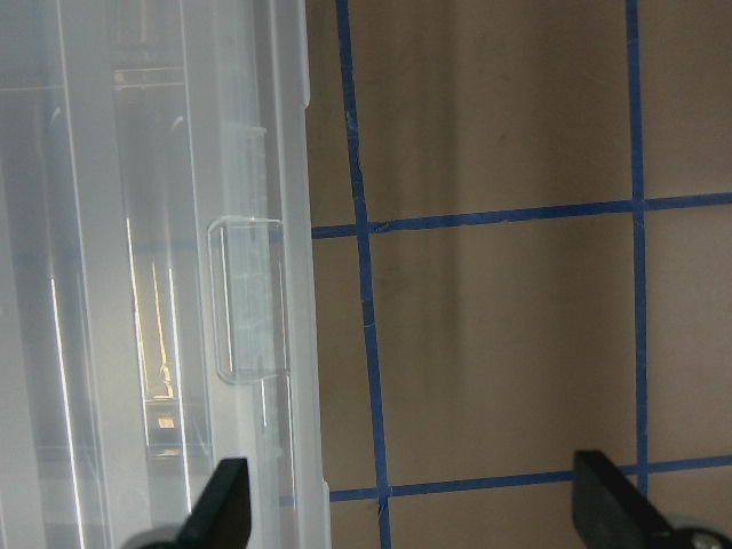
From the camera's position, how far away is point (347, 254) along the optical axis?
45.6cm

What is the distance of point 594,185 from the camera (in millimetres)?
454

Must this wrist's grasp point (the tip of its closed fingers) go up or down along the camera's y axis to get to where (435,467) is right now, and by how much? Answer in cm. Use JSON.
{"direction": "down", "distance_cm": 11.6}

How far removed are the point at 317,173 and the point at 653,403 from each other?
36.2 cm

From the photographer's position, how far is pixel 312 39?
0.434 meters

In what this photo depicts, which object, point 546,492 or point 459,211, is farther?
point 546,492

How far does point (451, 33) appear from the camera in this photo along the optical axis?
0.436 metres

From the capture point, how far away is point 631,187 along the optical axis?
0.455 m

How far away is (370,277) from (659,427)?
0.972ft

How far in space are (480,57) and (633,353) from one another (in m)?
0.289

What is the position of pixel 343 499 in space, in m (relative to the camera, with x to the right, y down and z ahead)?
(-0.022, 0.203, 0.481)

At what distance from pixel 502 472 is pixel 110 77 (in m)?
0.459

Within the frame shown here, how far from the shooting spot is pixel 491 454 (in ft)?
1.576

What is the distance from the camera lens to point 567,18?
0.437 meters

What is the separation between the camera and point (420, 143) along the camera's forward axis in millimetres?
446

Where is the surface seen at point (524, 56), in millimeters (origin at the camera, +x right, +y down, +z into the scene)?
(129, -181, 440)

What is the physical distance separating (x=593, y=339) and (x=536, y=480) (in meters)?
0.139

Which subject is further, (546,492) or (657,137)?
(546,492)

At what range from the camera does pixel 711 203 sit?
0.458 meters

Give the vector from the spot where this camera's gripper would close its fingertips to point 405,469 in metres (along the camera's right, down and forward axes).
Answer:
(0.022, 0.118, 0.320)

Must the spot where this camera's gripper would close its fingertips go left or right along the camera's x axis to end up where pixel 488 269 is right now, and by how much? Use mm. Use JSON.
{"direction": "right", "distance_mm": 93}

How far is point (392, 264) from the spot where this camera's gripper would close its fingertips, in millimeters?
305

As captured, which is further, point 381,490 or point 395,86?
point 381,490

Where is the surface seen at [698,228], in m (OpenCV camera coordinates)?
(0.286, -0.040, 0.460)

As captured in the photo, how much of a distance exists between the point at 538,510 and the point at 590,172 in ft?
1.010
